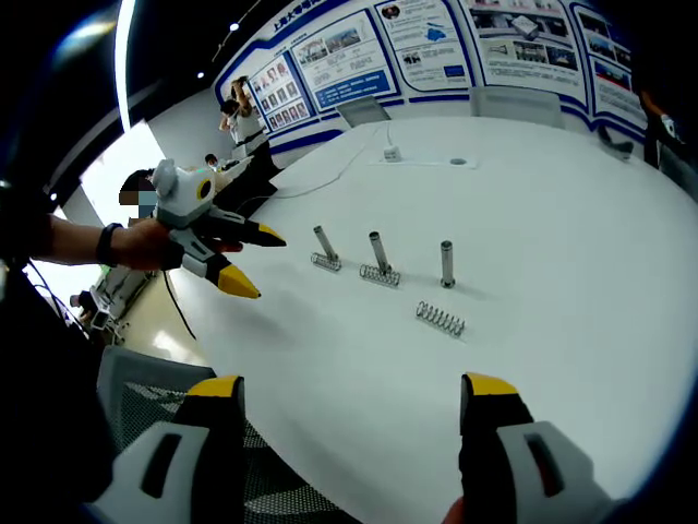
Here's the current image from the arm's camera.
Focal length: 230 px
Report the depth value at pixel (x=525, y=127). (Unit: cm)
around 54.4cm
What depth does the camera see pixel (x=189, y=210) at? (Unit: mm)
around 203mm
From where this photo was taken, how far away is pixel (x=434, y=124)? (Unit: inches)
around 28.7in
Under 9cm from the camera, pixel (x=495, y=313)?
nope
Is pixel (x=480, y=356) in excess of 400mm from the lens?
nope
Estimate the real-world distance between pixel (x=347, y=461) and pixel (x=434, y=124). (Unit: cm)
around 98.7cm
